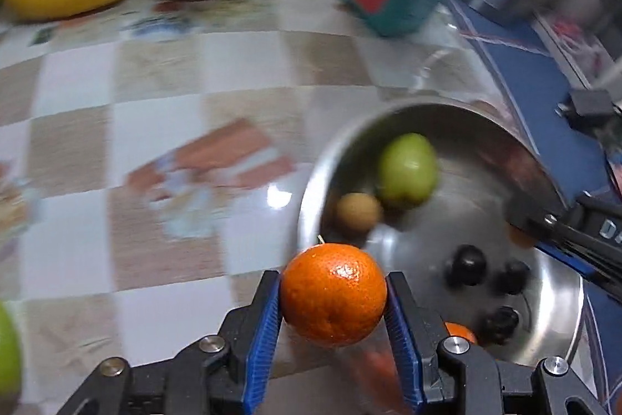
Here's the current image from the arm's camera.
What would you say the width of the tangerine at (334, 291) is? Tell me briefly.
Close to 34 millimeters.

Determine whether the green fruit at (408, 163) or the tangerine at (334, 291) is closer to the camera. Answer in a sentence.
That's the tangerine.

